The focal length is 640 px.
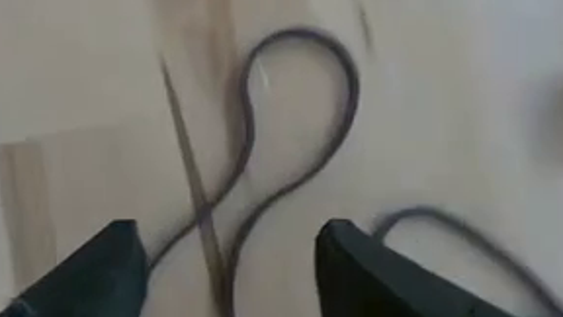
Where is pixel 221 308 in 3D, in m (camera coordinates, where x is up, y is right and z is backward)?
(-0.034, -0.014, -0.146)

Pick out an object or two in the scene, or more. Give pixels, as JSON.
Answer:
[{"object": "grey band", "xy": [290, 120]}]

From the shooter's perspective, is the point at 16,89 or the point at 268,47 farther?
the point at 268,47

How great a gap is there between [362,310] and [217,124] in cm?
7.7

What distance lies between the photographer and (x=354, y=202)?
161 millimetres

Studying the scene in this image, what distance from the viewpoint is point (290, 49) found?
0.543 ft

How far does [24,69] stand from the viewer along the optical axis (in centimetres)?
14.5

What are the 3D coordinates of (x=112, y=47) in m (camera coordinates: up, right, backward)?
(0.027, -0.042, -0.152)

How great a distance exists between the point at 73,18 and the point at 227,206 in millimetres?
60

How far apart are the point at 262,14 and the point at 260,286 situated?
2.72 inches

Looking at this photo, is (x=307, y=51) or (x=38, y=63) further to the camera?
(x=307, y=51)

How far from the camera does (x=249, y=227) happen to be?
152 millimetres

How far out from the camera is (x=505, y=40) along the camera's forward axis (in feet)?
0.603

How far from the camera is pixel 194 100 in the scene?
15.5 cm

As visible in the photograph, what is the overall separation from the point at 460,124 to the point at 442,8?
3.3cm

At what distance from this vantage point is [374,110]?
0.551 ft

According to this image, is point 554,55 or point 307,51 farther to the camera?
point 554,55

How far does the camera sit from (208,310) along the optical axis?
0.475 ft
